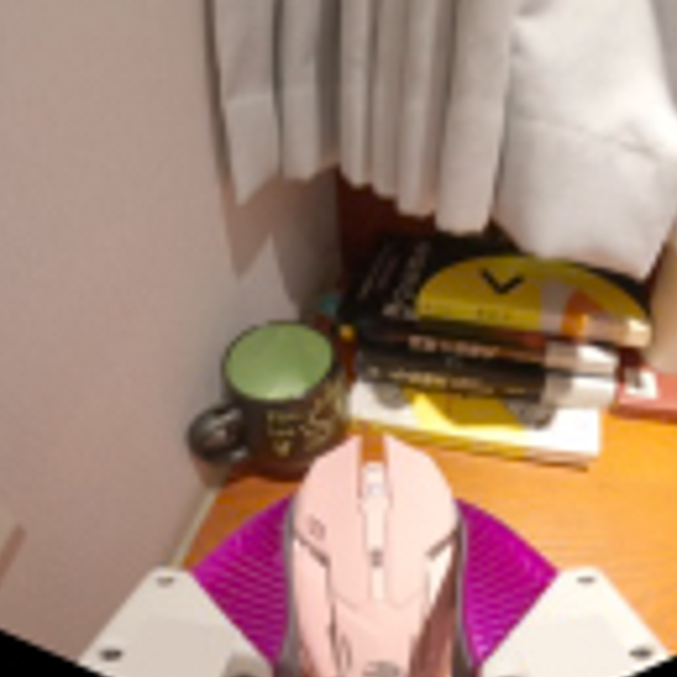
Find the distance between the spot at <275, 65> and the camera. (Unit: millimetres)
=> 274 millimetres
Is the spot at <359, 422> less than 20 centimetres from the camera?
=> no
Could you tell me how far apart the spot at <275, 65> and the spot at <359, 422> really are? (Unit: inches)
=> 11.2 inches
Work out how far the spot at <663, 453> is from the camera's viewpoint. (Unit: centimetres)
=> 32.6 centimetres
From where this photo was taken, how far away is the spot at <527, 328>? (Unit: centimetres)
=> 35.1 centimetres
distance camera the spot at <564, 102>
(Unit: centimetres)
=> 18.1 centimetres
